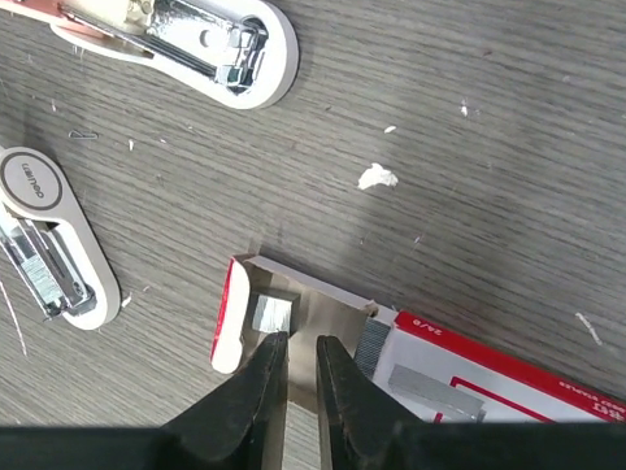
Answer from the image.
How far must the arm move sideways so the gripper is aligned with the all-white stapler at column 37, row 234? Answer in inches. 3.6 left
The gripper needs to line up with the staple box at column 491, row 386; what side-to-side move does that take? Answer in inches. 1.9 right
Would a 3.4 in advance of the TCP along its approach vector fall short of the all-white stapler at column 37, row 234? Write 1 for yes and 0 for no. 0
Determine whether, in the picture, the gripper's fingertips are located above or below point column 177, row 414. above
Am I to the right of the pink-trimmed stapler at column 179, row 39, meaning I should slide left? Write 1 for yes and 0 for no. 1
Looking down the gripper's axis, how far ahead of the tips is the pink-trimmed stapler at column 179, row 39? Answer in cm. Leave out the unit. 5.3
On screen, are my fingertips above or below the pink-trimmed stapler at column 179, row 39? below
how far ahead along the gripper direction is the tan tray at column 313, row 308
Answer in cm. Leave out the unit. 1.0
